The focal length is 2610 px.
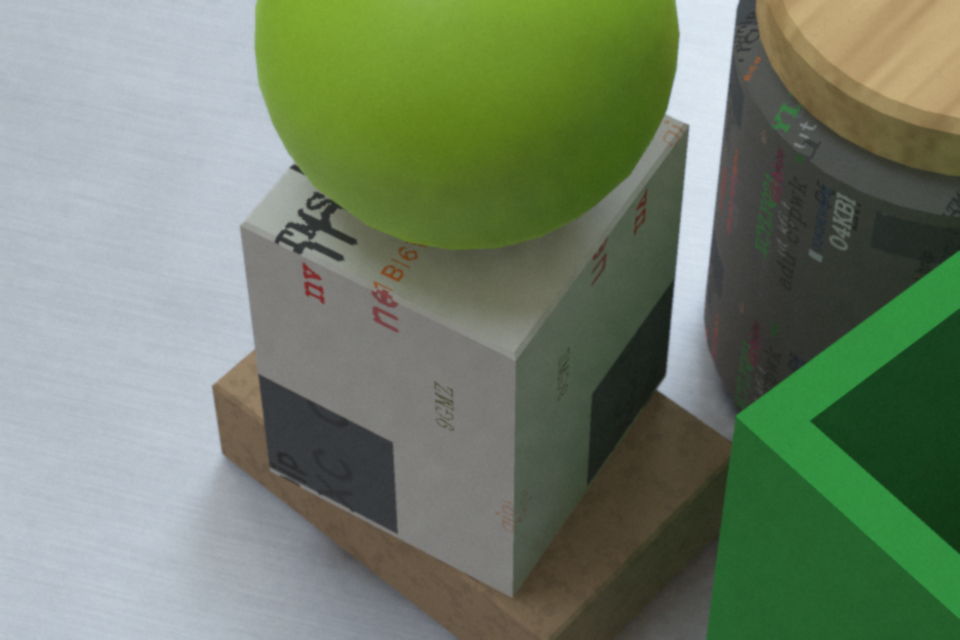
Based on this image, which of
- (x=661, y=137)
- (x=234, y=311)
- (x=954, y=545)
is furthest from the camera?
(x=234, y=311)

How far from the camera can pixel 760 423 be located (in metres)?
0.404

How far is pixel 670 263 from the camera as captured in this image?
19.30 inches

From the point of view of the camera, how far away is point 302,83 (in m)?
0.408

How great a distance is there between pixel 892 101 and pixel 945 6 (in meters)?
0.025

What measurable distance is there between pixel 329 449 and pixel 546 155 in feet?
0.348

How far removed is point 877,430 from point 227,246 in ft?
0.643

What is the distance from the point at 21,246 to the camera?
579mm

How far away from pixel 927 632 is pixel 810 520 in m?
0.025

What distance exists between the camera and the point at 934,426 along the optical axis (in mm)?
446

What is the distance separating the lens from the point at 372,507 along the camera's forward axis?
49.8 cm

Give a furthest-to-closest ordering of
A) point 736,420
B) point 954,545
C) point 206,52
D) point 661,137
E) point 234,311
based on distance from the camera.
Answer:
point 206,52 > point 234,311 > point 954,545 > point 661,137 > point 736,420

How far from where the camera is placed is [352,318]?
45.1cm

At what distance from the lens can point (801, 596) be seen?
421 millimetres

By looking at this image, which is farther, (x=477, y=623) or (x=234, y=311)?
(x=234, y=311)

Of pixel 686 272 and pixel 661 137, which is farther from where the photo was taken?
pixel 686 272

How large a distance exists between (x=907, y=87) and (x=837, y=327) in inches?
2.42

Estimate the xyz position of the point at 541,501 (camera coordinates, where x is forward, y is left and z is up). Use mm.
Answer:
(482, -11, -34)

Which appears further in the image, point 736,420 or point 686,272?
point 686,272

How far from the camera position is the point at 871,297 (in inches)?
19.16

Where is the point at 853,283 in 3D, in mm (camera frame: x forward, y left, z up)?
(486, -70, 7)

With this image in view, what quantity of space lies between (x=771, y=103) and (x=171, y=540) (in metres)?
0.155

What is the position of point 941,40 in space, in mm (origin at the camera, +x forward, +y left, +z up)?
(460, -81, 49)
